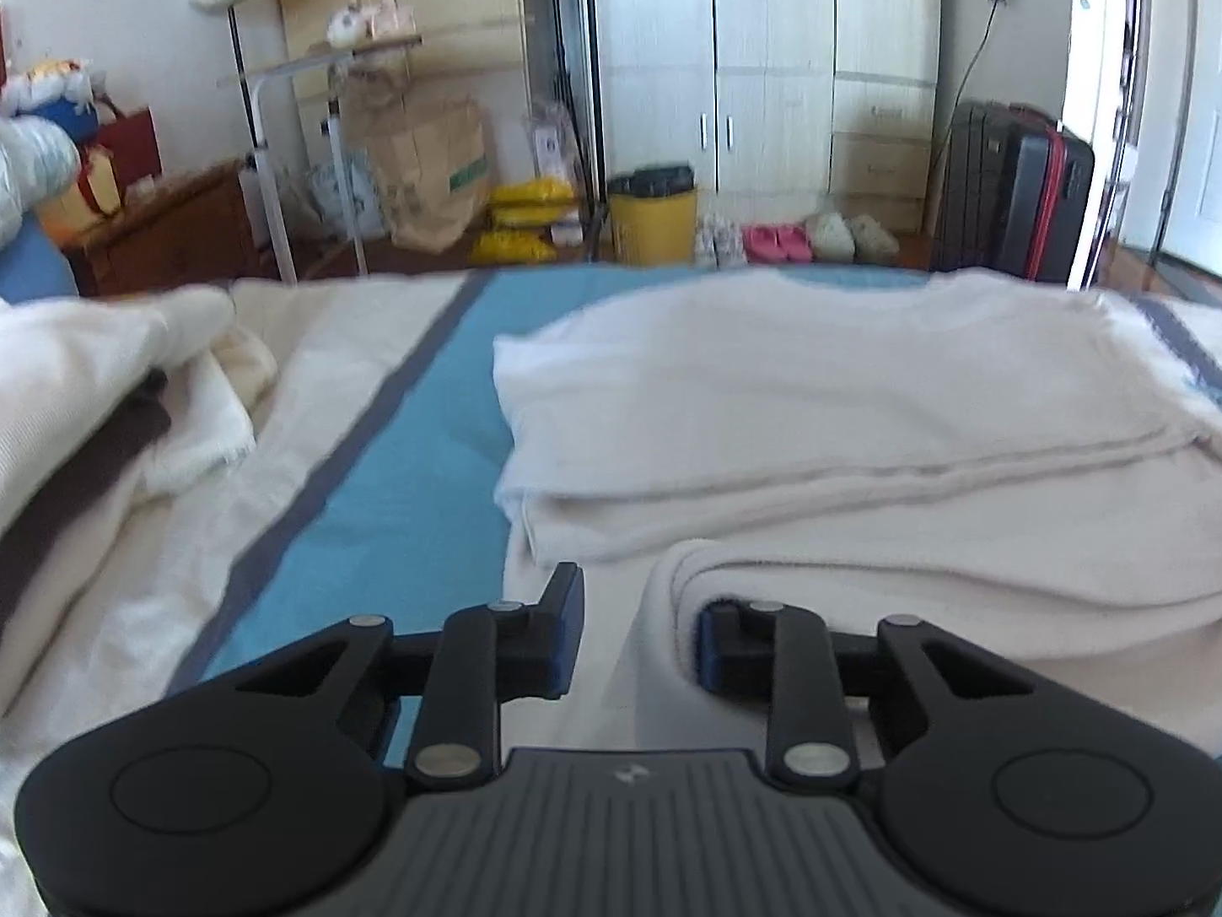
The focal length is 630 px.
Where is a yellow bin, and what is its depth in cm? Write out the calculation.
Position in the image: (650, 231)
Endpoints: (611, 228), (696, 226)
Apparent size = √((696 − 611)² + (228 − 226)²) = 85 px
Actual size ≈ 21.2 cm
Depth = focal length × actual size ÷ apparent size = 630 × 21.2 ÷ 85 = 157.1 cm
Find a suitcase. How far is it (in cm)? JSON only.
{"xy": [1015, 189], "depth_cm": 96.8}
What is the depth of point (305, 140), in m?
1.632
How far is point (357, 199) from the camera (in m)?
1.488
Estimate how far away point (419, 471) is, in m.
0.373
